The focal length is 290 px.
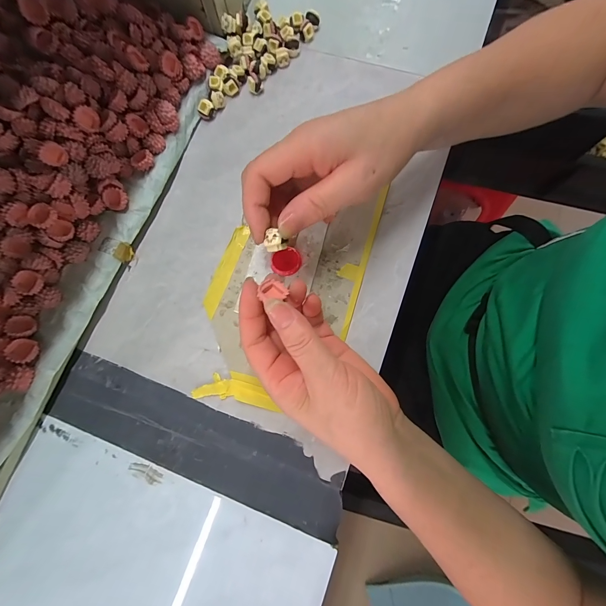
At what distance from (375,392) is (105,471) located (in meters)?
0.22

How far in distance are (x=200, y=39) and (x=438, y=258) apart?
39.9cm

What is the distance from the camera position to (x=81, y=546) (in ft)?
0.72

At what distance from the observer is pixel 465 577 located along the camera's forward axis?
0.20m

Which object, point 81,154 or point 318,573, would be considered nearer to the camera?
point 318,573

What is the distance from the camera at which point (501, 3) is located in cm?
49.2

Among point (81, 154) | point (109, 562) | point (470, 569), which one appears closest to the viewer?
point (470, 569)

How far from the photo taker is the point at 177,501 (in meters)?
0.22

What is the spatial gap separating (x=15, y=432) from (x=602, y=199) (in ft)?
2.98

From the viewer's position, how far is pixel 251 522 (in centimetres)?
21.4

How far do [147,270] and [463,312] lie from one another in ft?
1.14

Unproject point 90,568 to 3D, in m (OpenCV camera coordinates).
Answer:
(-0.156, 0.195, 0.216)

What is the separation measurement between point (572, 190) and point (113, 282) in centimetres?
75.8

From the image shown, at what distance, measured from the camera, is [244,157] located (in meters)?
0.29

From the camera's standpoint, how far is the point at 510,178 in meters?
0.55

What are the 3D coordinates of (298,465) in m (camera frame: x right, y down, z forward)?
(-0.003, 0.125, 0.225)

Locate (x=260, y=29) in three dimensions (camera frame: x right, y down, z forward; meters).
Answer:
(-0.047, -0.299, 0.321)

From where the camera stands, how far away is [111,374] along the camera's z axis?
0.824 ft

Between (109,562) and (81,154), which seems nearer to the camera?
(109,562)

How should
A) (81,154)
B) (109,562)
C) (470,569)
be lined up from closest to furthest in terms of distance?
(470,569)
(109,562)
(81,154)

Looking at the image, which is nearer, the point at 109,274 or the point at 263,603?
the point at 263,603

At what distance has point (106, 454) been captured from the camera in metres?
0.23

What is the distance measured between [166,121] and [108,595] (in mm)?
388
